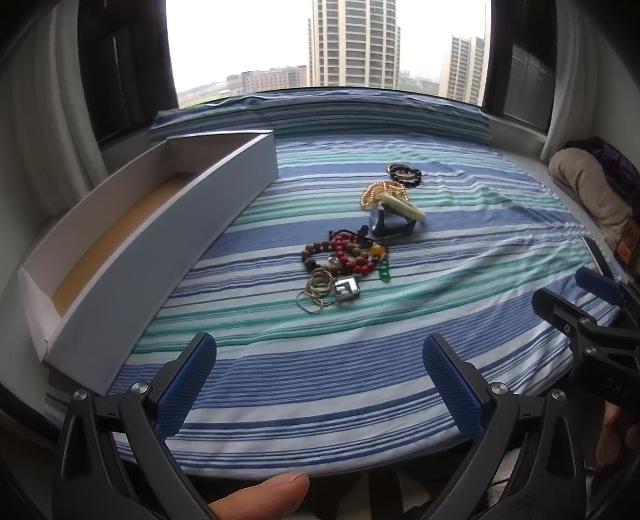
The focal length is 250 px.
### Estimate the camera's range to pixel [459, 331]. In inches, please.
9.3 inches

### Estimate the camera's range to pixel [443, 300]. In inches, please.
10.5 inches

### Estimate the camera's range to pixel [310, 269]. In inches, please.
11.9 inches

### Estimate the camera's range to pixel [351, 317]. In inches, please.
10.1 inches

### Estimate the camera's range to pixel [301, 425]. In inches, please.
7.1 inches

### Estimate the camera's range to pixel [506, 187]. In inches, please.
18.7 inches

